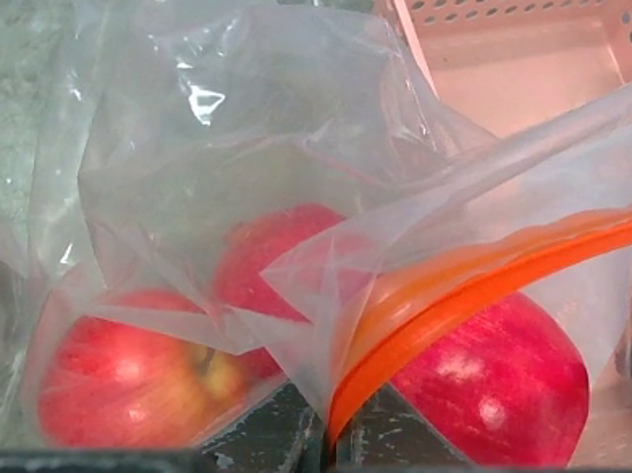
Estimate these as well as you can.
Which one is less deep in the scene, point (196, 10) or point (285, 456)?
point (285, 456)
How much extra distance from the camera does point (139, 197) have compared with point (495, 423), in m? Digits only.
0.147
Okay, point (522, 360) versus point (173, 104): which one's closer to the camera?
point (522, 360)
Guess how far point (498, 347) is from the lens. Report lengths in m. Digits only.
0.179
